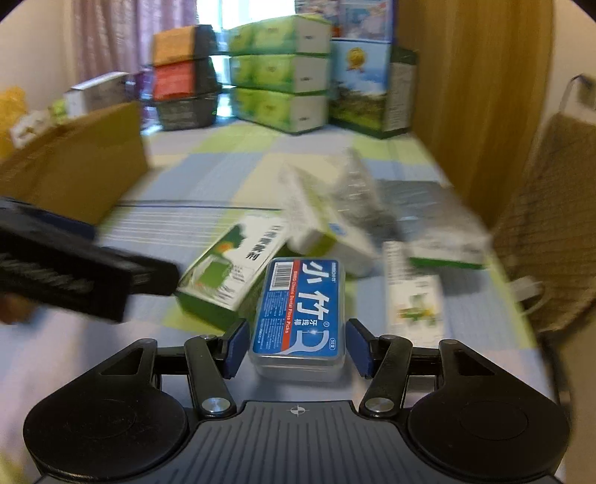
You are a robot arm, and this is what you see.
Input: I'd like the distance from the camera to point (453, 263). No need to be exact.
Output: Looks like 0.20 m.
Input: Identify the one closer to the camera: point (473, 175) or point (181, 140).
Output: Closer: point (181, 140)
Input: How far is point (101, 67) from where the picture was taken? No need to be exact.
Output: 1.18 m, roughly.
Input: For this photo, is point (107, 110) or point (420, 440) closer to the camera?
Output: Point (420, 440) sits closer.
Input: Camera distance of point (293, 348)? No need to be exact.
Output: Close to 0.13 m.
